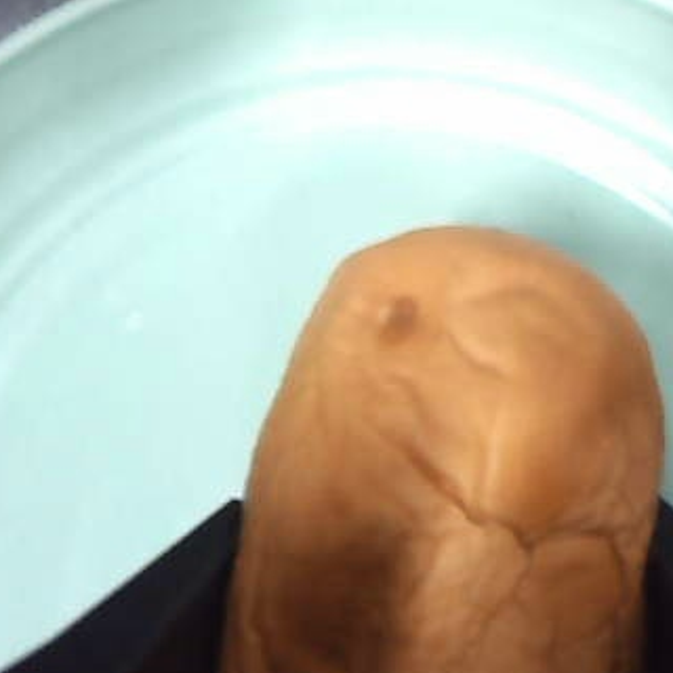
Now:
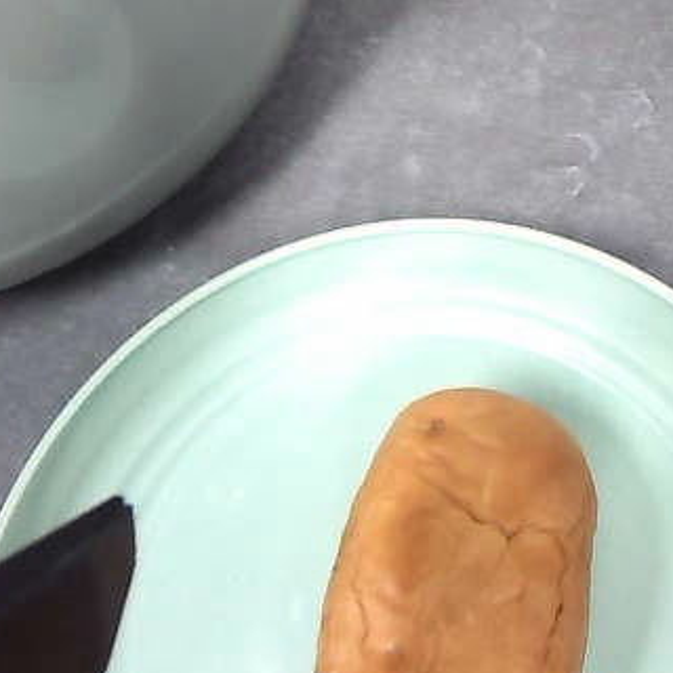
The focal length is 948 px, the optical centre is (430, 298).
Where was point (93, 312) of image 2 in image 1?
out of view
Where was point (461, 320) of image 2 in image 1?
[433, 101]
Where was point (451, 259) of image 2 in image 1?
[418, 1]
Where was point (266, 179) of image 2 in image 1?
out of view
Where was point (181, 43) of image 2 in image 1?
out of view
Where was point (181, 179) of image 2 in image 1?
out of view
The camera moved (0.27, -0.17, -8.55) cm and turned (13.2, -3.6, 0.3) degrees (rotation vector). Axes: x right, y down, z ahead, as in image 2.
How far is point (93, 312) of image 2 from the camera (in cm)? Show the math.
Match in image 1: out of view, so can't triangulate
Estimated depth ≈ 28.6 cm
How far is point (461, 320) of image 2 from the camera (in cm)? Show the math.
Match in image 1: (433, 101)
Lens distortion: small
Corrected for the turn = (433, 101) rotated by (-13.2, 3.6, -0.3) degrees = (492, 322)
Disparity in x = 492 - 461 = 31 px
Pixels from centre = 492 - 430 = 62 px
Depth = (focal length × move right - pixels from centre × move ahead) / disparity = (948 × 0.27 - 62 × (-8.55)) / 31 = (255.96 - (-530.1)) / 31 = 786.06 / 31 = 25.4 cm
